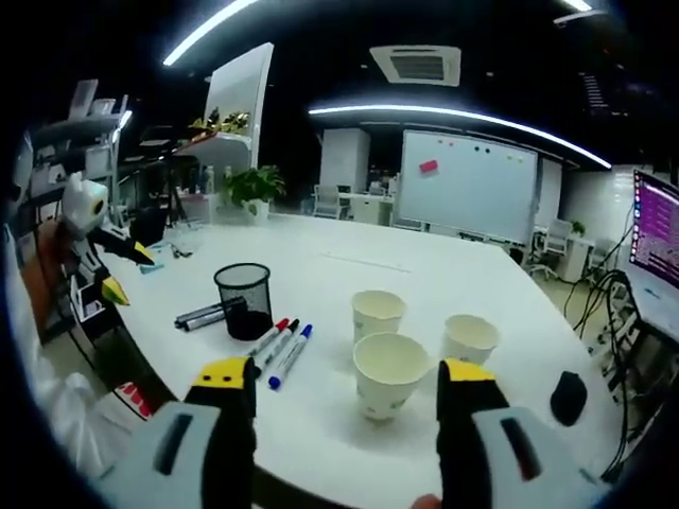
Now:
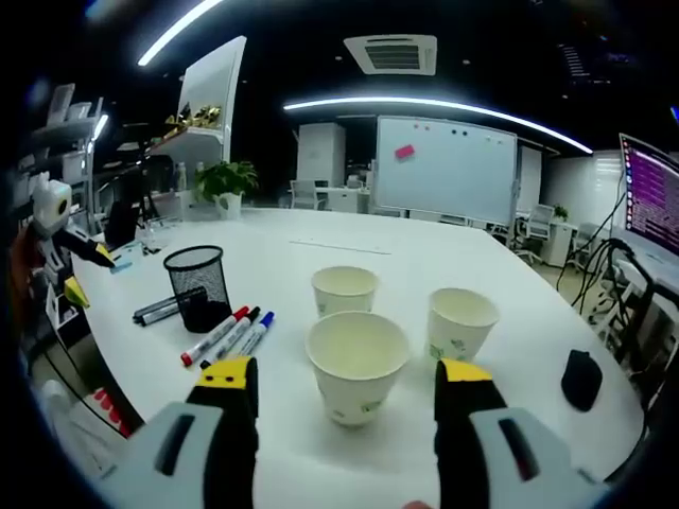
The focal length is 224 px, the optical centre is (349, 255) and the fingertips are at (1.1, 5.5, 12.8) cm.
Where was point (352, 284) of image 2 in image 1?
[385, 308]
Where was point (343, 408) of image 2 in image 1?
[374, 406]
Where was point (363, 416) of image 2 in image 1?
[390, 412]
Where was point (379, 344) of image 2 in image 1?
[405, 358]
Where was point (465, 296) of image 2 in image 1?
[474, 322]
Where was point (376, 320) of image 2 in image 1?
[404, 340]
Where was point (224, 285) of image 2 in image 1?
[268, 301]
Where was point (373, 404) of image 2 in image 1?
[399, 403]
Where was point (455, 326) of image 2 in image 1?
[464, 347]
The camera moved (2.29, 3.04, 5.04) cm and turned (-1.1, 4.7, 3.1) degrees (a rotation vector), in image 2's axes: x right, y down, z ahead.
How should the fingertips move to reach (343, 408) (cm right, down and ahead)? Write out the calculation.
Same point in image 1: (374, 406)
Lens distortion: too large to triangulate
Depth by eye ≈ 13.4 cm
Right of the camera ≈ -0.5 cm
Down from the camera ≈ 11.1 cm
Offset = (right, down, depth) − fingertips = (-0.5, 11.1, 13.4) − (1.1, 5.5, 12.8) = (-1.6, 5.6, 0.6) cm
Between the fingers? no
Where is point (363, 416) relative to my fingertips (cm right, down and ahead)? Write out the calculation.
Same point in image 1: (390, 412)
Lens distortion: too large to triangulate
Depth by eye ≈ 13.9 cm
Right of the camera ≈ 1.1 cm
Down from the camera ≈ 12.3 cm
Offset = (right, down, depth) − fingertips = (1.1, 12.3, 13.9) − (1.1, 5.5, 12.8) = (0.0, 6.8, 1.1) cm
Between the fingers? no
